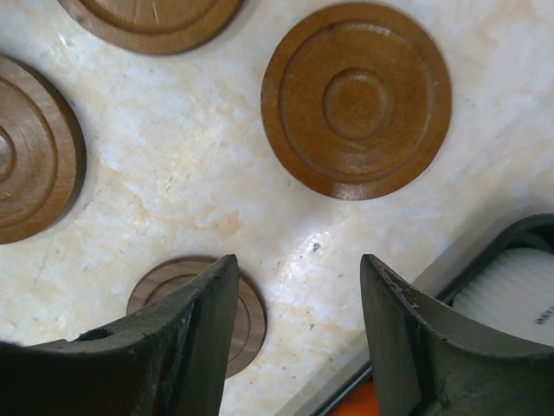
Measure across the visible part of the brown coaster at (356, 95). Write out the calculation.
Real size ≈ 10.8 cm
Opposite edges: (261, 101), (450, 101)
Size in the image = 450 − 261 = 189 px
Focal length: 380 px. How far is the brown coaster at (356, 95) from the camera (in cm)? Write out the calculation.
Depth = focal length × real size / size in the image = 380 × 10.8 / 189 = 21.7 cm
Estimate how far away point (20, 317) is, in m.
0.24
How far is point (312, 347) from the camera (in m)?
0.26
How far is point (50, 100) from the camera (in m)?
0.20
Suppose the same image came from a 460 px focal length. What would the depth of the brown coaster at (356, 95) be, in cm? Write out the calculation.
Depth = focal length × real size / size in the image = 460 × 10.8 / 189 = 26.3 cm
